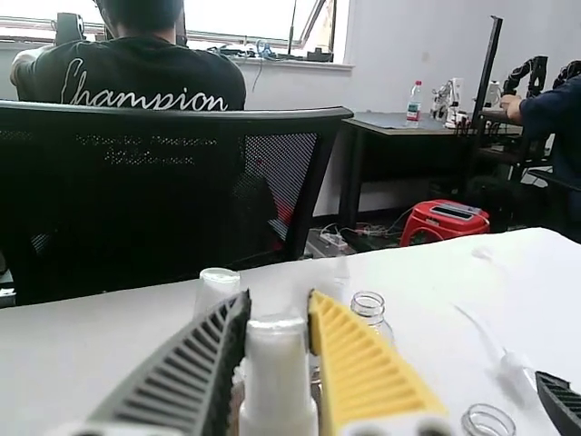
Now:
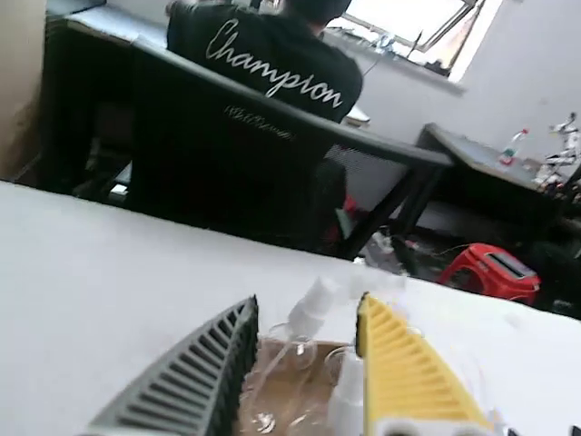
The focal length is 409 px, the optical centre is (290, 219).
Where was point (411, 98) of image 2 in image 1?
[306, 92]
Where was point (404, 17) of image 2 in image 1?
[270, 20]
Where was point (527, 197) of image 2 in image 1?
[445, 143]
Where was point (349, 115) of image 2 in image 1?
hidden
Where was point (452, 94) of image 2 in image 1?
[342, 75]
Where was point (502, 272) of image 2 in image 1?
[452, 219]
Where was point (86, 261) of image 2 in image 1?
out of view
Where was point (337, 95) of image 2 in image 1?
[220, 100]
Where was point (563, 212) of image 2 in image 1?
[480, 144]
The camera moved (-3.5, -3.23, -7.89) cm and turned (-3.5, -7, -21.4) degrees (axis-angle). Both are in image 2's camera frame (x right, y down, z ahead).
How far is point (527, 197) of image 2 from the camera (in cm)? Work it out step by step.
In image 1: (445, 143)
Lens distortion: small
Without the rotation = (445, 143) rotated by (3.5, 7, 21.4) degrees = (529, 188)
Disparity in y = 188 - 197 = -9 px, too small to triangulate
Depth ≈ 203.5 cm
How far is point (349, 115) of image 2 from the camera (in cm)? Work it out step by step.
In image 1: hidden, so can't triangulate
Depth ≈ 152.2 cm
